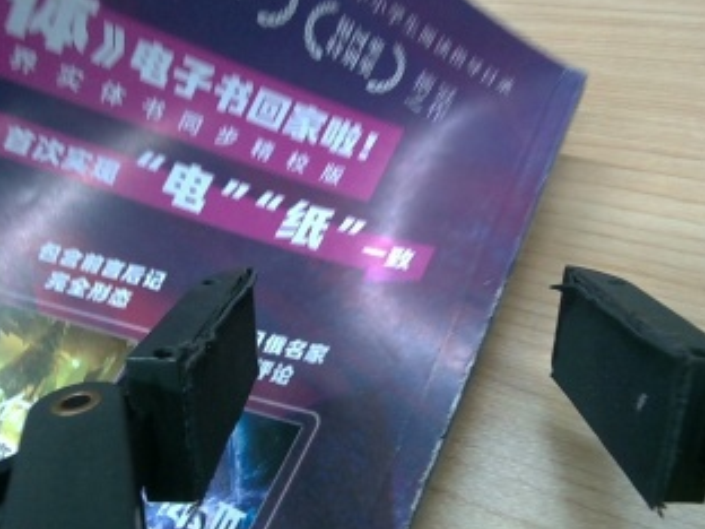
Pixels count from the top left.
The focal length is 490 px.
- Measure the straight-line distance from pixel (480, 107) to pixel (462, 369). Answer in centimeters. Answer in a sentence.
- Measured in 3D, the distance from pixel (480, 107) to pixel (462, 369) is 8.7 centimeters.
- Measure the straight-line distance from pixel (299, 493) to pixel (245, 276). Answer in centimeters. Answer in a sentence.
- Measured in 3D, the distance from pixel (299, 493) to pixel (245, 276) is 5.2 centimeters.
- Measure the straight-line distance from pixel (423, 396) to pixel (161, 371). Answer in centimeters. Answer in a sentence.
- Measured in 3D, the distance from pixel (423, 396) to pixel (161, 371) is 7.1 centimeters.
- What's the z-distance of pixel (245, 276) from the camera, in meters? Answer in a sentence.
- Looking through the camera, pixel (245, 276) is about 0.095 meters away.
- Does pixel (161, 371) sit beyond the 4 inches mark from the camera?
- no
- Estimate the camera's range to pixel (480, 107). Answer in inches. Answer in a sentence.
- Pixel (480, 107) appears at a camera distance of 6.2 inches.
